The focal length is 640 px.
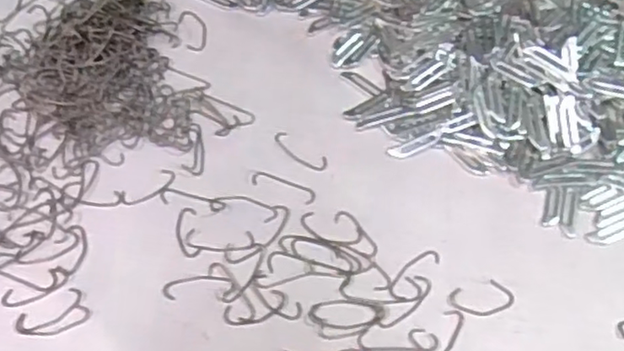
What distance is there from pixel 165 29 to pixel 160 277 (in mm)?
187

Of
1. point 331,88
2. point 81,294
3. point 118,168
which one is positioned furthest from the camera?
point 331,88

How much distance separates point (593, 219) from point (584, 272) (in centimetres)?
3.8

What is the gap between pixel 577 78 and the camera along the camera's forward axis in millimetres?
449

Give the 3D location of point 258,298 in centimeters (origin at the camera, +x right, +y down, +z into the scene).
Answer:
(-3.1, 7.1, 37.5)

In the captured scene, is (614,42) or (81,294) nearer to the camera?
(81,294)

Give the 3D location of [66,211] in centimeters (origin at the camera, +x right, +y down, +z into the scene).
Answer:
(-15.0, 2.2, 39.3)

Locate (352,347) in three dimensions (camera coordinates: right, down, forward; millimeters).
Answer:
(23, 97, 365)

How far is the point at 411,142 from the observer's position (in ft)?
1.420

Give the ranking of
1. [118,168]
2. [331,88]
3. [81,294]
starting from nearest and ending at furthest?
[81,294], [118,168], [331,88]

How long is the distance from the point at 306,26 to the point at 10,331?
282mm

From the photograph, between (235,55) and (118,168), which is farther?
(235,55)

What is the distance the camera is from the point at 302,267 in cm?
38.5

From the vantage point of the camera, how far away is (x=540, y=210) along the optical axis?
0.415 m

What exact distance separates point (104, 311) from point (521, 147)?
0.928 ft

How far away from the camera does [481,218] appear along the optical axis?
1.342 ft

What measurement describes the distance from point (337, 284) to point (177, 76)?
7.25 inches

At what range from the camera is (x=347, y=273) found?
38.6 cm

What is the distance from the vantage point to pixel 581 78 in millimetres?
454

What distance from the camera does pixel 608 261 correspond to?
15.81 inches

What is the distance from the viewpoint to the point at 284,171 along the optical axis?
418 mm

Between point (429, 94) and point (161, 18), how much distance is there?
19.9cm
